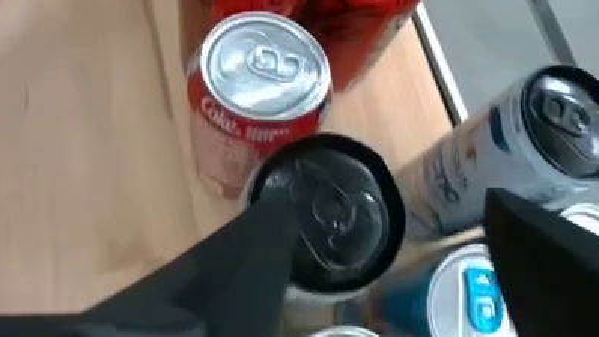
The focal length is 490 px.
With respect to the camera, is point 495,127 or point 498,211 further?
point 495,127

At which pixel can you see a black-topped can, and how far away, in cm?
(328, 212), 16.4 cm

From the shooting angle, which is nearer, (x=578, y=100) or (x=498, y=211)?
(x=498, y=211)

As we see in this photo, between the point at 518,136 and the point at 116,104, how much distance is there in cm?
28.3

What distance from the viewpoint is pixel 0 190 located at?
1.105ft

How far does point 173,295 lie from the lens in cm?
6.6

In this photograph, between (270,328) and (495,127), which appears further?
(495,127)

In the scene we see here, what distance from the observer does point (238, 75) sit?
8.15 inches

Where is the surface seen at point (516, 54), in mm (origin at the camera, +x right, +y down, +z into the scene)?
(723, -376, 1533)

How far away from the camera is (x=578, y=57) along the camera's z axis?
5.187 ft

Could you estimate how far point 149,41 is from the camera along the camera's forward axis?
0.386 m

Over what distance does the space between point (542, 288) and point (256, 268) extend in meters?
0.048

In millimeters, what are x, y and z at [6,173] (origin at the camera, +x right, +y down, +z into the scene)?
(-189, 2, 340)

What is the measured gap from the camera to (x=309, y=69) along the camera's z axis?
21.1cm

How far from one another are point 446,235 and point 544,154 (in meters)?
0.109

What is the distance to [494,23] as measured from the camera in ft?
5.105

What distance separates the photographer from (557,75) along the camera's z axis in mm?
203

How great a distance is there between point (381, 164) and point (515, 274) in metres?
0.087
